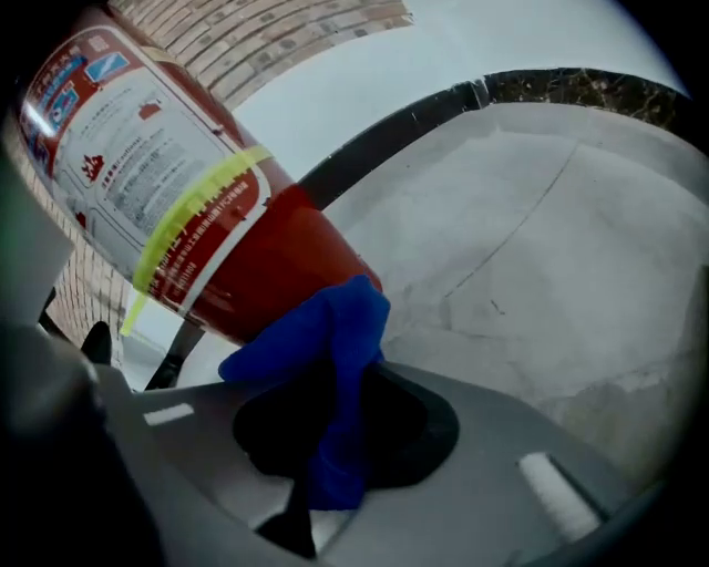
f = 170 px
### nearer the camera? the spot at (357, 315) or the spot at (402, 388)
The spot at (402, 388).

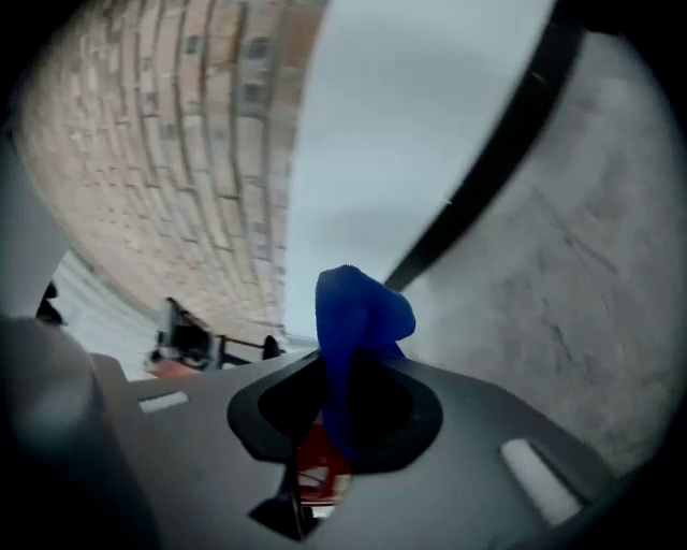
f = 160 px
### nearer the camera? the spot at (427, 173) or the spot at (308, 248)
The spot at (427, 173).

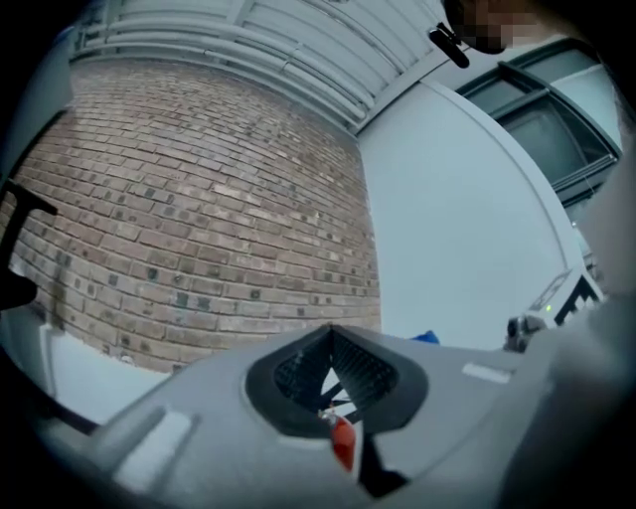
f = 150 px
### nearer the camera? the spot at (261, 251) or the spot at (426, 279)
The spot at (261, 251).

